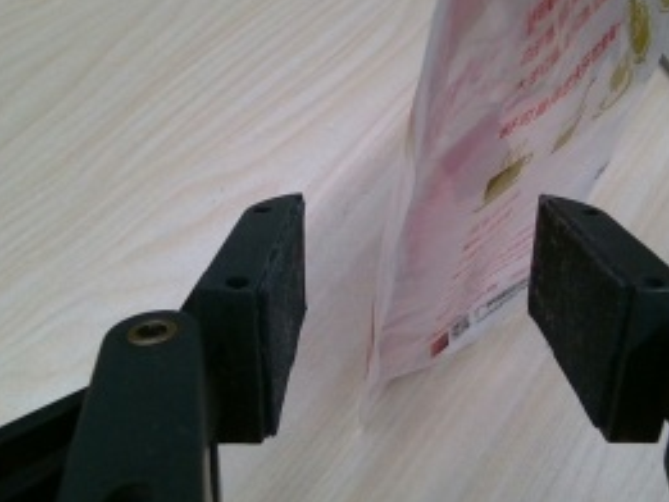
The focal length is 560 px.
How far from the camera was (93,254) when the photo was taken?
22.6 cm

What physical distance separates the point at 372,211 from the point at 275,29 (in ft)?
0.406

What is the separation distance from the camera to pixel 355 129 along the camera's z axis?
25.9cm

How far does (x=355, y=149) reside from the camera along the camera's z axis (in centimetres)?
25.2

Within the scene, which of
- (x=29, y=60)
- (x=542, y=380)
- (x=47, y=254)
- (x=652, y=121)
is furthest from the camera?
(x=29, y=60)

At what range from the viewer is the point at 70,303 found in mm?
215

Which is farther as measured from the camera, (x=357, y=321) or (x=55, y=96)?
(x=55, y=96)

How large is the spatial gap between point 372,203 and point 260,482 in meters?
0.117

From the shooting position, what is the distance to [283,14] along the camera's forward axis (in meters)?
0.299

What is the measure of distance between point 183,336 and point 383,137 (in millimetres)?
197

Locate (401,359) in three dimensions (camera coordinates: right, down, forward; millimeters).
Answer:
(21, 34, 173)

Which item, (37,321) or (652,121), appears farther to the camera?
(652,121)

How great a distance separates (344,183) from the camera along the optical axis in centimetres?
24.3

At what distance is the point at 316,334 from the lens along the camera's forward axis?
0.684 ft

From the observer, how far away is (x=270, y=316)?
8.4cm

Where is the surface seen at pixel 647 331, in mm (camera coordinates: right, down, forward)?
(45, 12, 76)

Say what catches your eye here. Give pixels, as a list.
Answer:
- pouch (519, 149)

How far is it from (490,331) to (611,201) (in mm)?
88
